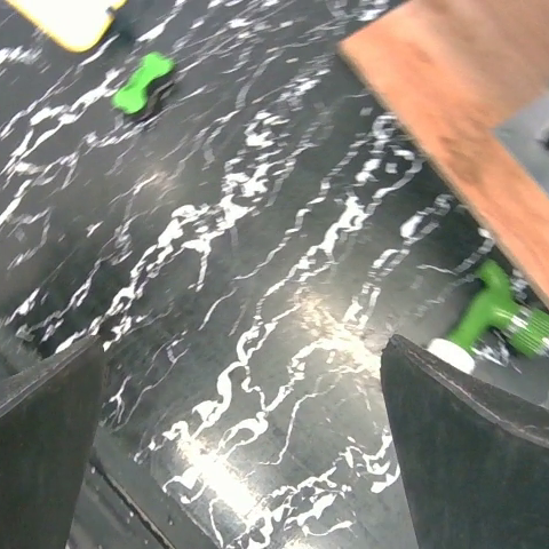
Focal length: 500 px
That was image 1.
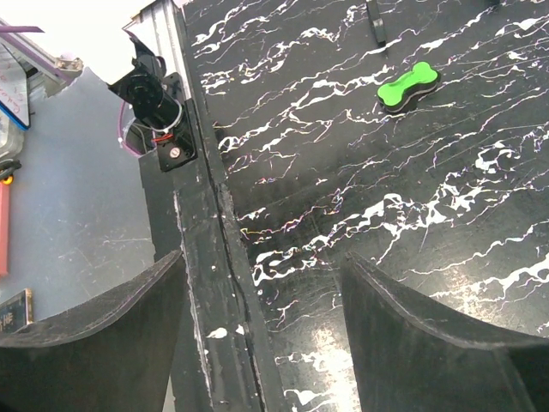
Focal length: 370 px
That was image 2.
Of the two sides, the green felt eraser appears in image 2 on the right.
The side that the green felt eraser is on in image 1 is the left.
